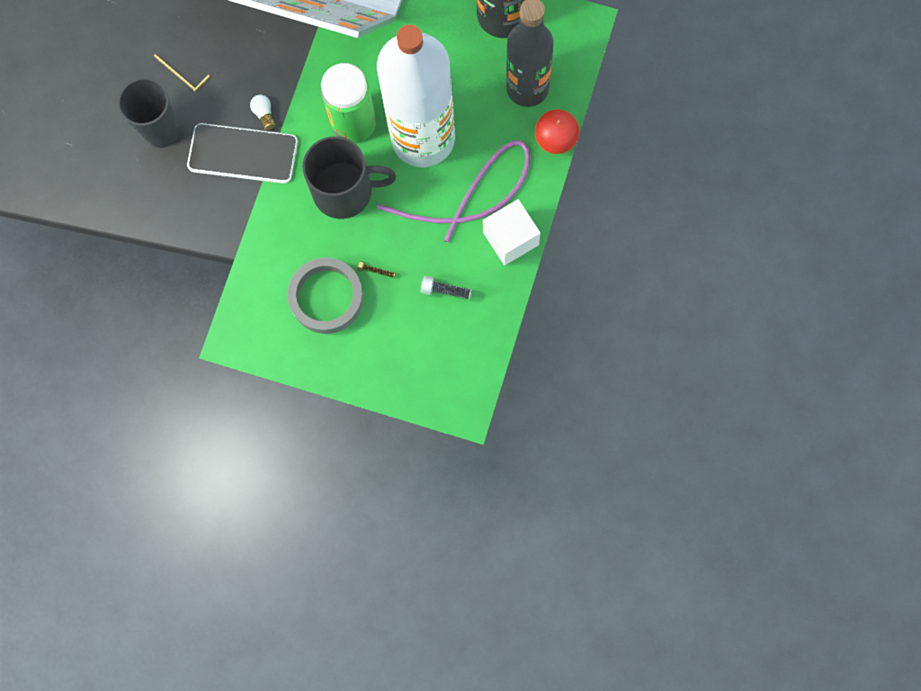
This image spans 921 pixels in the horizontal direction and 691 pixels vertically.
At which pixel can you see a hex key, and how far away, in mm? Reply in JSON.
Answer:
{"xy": [180, 76], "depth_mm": 1902}

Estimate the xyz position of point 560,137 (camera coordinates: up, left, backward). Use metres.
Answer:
(0.277, -0.134, -1.817)

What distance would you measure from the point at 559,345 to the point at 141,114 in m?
0.91

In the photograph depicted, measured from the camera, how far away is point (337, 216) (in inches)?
72.51

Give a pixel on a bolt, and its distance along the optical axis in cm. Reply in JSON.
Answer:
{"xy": [375, 270], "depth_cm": 182.6}

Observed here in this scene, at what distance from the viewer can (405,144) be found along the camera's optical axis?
179.6cm

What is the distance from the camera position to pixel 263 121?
1.87 m

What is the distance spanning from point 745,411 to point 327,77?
105.4cm

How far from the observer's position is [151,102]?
184.9cm

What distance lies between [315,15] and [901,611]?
4.643 feet

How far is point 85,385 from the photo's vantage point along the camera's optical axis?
245.7 centimetres

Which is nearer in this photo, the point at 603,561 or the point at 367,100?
the point at 367,100

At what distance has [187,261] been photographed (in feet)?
8.22

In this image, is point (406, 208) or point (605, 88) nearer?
point (406, 208)

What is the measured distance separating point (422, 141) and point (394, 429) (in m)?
0.78

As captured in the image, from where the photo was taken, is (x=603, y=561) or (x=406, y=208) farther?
(x=603, y=561)

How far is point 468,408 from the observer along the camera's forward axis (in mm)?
1790

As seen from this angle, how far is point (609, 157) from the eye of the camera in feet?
8.30

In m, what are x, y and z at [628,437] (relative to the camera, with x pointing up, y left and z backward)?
(-0.163, -0.297, -2.413)
